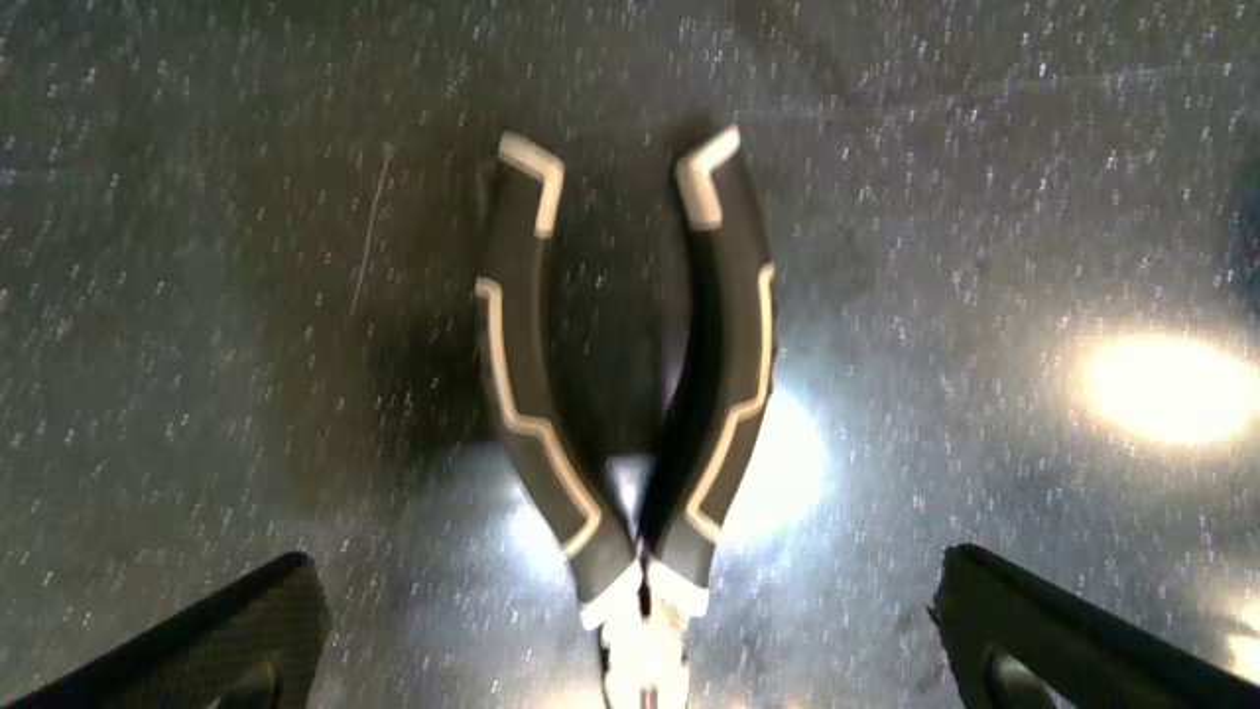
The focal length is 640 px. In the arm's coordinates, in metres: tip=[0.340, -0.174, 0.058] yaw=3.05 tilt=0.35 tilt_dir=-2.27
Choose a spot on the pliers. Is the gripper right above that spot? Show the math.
Pliers: at (658, 562)
Going straight down, the gripper lands at: (596, 512)
Gap right in the image ≈ 0.012 m
Gap up in the image ≈ -0.012 m
Image right, in the arm's axes = (cos(yaw), sin(yaw)) = (cos(3.05), sin(3.05)) = (-0.996, 0.091)
Image up, in the arm's axes = (-sin(yaw), cos(yaw)) = (-0.091, -0.996)
Move = gap right · image right + gap up · image up = 0.012 · (-0.996, 0.091) + (-0.012) · (-0.091, -0.996) = (-0.011, 0.013) m
Target = tip + move = (0.340, -0.174) + (-0.011, 0.013) = (0.329, -0.161) m
Length of the move = √((-0.011)² + 0.013²) = 0.017 m
Lined up (within 0.02 m)? 0.017 < 0.02, so yes
